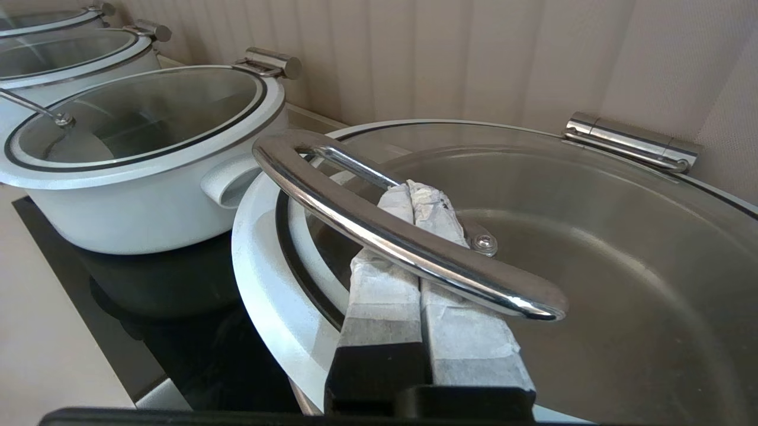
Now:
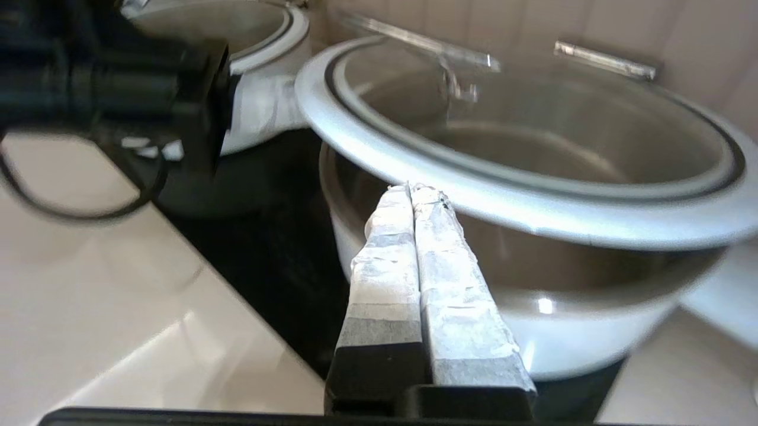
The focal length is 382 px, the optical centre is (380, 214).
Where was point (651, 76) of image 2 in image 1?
[690, 161]
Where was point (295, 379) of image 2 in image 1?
out of view
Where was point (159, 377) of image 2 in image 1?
out of view
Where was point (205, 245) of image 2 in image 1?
[136, 383]
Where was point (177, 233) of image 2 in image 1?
[104, 364]
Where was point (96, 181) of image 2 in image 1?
[20, 284]
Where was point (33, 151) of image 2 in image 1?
out of view
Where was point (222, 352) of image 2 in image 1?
out of view
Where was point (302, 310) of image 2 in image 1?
out of view
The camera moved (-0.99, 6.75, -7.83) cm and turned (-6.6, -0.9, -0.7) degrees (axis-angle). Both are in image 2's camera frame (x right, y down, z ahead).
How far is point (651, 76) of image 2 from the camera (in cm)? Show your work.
Same point in image 1: (690, 161)
Lens distortion: small
Corrected for the turn = (690, 161) rotated by (6.6, 0.9, 0.7) degrees = (708, 118)
Parallax in x = 708 - 651 = 57 px
Pixels from centre = 708 - 380 = 328 px
Depth = (focal length * move right - pixels from centre * move ahead) / parallax = (382 * (-0.99) - 328 * (-7.83)) / 57 = (-378.18 - (-2568.24)) / 57 = 2190.06 / 57 = 38.4 cm
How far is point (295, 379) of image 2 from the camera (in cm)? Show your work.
Same point in image 1: out of view, so can't triangulate
Depth ≈ 29.4 cm
